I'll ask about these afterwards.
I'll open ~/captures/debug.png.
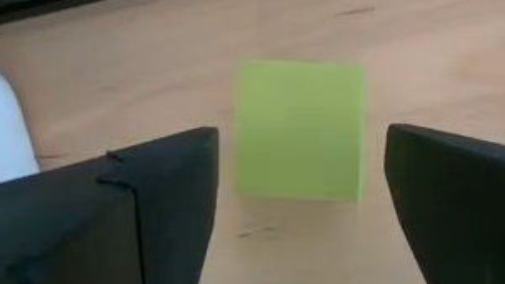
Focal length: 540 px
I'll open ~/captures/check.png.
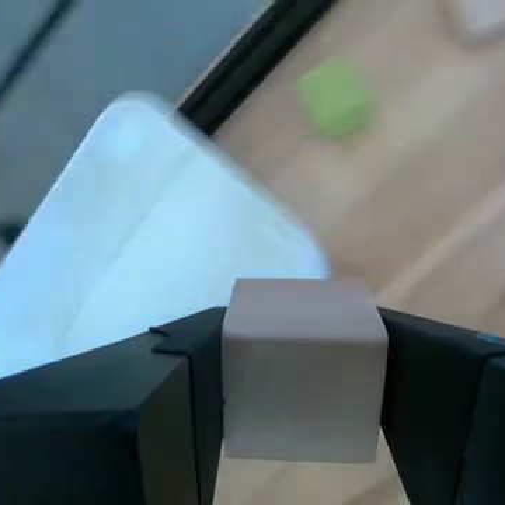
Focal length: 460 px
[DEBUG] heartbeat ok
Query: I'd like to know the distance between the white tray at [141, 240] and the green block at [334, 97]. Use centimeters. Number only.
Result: 15.9
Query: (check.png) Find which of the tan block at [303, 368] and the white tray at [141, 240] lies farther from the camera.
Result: white tray
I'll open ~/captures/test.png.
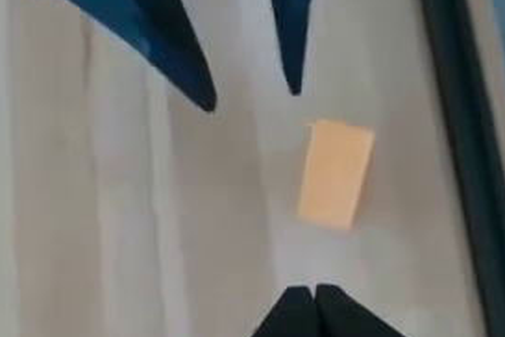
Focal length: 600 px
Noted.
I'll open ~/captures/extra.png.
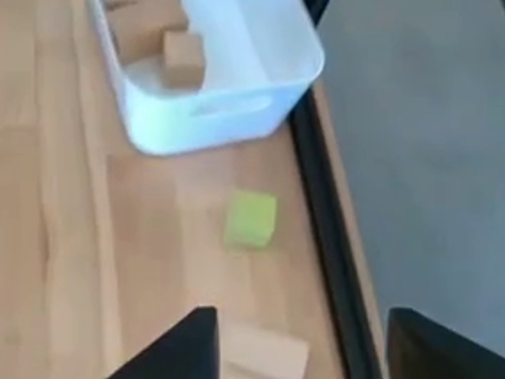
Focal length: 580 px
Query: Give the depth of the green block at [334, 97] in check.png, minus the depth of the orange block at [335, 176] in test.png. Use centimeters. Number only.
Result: -7.6
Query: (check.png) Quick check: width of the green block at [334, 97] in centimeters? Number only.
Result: 3.4
